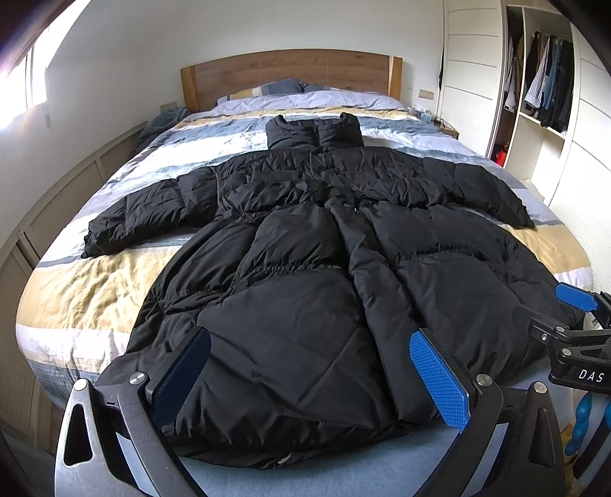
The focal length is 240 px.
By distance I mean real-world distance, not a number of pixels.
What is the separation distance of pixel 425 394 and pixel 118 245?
51.0cm

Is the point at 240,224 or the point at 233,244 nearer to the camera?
the point at 233,244

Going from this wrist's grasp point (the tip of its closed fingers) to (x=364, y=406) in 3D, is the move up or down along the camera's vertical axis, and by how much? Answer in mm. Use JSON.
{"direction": "down", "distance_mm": 64}

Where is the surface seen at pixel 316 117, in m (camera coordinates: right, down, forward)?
(0.032, -0.785, 1.124)

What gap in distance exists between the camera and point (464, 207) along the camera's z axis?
45.1 centimetres

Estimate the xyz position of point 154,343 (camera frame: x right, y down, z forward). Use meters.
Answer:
(-0.168, 0.089, 0.202)

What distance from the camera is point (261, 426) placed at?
119 mm

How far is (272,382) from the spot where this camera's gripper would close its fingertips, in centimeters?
6.2

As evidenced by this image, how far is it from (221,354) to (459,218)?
0.396 meters

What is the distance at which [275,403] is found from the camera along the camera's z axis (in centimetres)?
13.2

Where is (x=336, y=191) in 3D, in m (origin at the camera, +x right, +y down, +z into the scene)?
(0.046, -0.120, 0.398)

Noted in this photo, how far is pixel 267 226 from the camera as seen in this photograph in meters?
0.299

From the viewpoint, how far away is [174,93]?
1384 millimetres

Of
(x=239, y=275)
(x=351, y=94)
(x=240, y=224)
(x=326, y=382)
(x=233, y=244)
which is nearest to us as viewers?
(x=326, y=382)

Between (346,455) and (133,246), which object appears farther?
(133,246)

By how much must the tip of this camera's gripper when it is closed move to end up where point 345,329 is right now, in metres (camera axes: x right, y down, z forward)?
(0.027, 0.019, 0.045)

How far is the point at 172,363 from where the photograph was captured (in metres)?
0.072

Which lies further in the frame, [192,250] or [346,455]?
[192,250]

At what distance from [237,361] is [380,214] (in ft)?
0.885

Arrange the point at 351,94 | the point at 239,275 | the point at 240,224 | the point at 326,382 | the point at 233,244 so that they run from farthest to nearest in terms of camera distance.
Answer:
the point at 351,94 → the point at 240,224 → the point at 233,244 → the point at 239,275 → the point at 326,382

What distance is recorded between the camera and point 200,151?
0.747 meters

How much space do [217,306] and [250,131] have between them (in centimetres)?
93.7

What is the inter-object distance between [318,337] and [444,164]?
57.1 cm

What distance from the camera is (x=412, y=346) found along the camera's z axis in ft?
0.339

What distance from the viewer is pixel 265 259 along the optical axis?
0.844 ft

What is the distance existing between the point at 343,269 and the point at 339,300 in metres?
0.055

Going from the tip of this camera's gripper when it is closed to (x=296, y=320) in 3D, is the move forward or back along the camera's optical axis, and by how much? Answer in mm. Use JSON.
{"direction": "forward", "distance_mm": 54}
